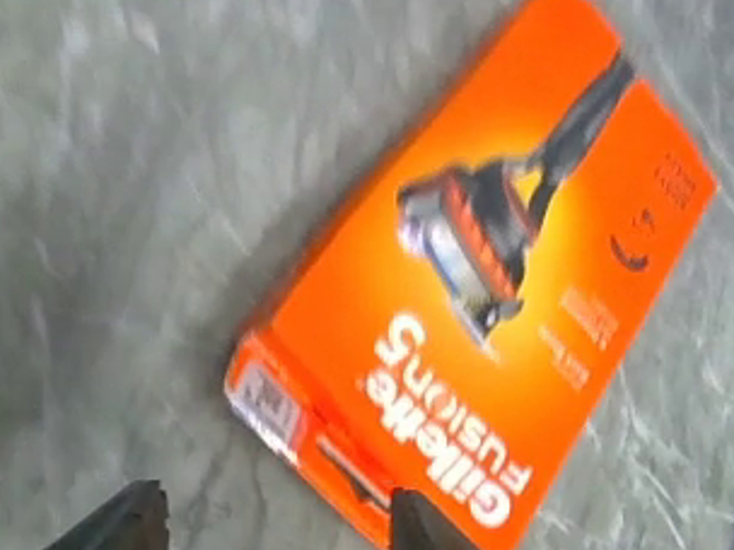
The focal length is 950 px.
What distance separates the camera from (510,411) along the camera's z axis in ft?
0.92

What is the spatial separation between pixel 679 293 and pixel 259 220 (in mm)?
182

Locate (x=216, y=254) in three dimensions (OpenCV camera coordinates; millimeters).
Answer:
(-42, -5, 265)

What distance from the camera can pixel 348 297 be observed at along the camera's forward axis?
0.845 feet

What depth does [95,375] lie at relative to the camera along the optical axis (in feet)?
0.78

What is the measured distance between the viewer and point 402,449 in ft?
0.84

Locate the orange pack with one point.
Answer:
(498, 317)

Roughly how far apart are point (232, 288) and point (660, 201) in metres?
0.16

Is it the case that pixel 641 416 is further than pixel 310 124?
Yes

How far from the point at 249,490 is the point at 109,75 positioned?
0.12 meters

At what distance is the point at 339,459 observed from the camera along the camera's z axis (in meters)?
0.24

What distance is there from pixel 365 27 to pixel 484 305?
0.10 m

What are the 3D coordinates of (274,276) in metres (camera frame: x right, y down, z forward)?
(-0.027, 0.001, 0.274)

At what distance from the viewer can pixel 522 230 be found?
300 mm

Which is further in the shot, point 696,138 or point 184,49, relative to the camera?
point 696,138

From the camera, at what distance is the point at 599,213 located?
32.2cm

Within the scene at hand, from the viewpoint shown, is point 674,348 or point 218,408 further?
point 674,348

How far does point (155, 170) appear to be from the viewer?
260mm
